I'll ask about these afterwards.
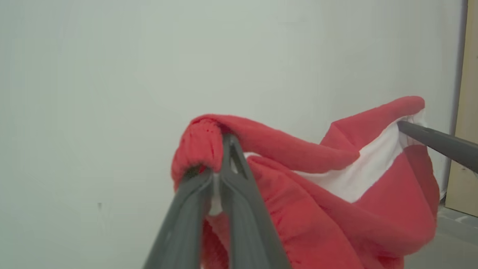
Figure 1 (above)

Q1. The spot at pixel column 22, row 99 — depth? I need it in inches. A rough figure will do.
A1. 11 in

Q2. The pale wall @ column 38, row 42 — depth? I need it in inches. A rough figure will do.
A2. 11 in

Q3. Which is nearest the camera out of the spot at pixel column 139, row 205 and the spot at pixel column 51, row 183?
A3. The spot at pixel column 51, row 183

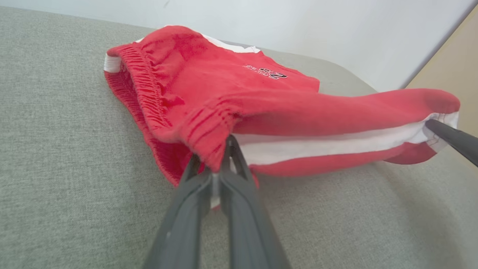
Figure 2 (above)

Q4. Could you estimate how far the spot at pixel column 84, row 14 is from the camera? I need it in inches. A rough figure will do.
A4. 18 in

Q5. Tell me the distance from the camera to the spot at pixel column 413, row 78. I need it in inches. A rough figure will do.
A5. 47 in

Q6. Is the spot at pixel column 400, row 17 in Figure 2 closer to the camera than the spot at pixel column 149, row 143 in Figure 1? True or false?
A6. False

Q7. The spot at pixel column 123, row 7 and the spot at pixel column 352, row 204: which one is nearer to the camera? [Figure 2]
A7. The spot at pixel column 352, row 204

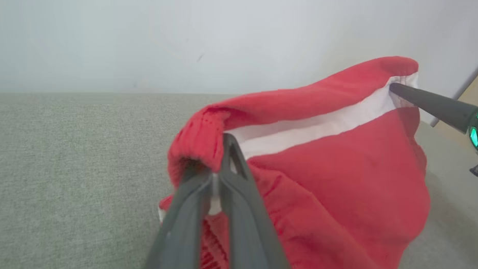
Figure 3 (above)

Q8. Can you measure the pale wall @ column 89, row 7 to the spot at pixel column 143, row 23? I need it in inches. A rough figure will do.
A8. 3 in

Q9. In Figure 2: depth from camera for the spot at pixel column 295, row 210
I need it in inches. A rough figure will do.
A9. 8 in

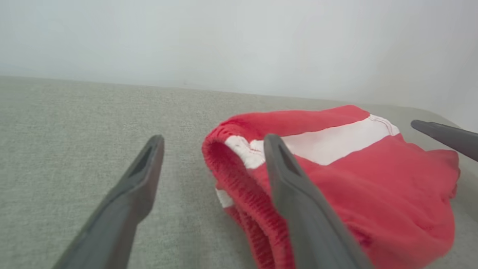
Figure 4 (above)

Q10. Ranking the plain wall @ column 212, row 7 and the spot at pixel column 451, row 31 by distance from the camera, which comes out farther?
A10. The spot at pixel column 451, row 31

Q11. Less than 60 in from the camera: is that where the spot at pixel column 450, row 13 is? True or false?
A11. True

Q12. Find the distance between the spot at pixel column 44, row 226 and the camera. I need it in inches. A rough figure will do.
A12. 5 in

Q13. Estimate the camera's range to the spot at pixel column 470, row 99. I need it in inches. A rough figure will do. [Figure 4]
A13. 34 in

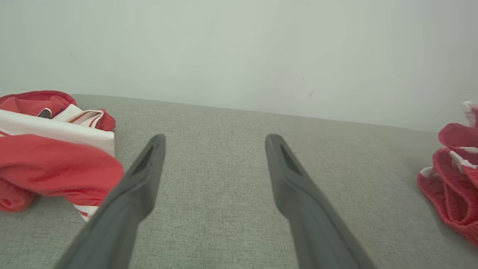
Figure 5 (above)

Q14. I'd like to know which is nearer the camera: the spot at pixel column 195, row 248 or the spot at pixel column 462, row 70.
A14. The spot at pixel column 195, row 248

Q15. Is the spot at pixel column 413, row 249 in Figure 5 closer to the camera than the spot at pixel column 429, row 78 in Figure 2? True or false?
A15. True

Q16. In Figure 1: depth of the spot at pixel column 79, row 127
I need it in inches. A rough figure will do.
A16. 13 in

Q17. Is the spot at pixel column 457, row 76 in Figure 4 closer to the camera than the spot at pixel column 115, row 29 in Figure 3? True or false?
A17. False

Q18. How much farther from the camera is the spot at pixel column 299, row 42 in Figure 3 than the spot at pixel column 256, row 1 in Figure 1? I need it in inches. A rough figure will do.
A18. 4 in

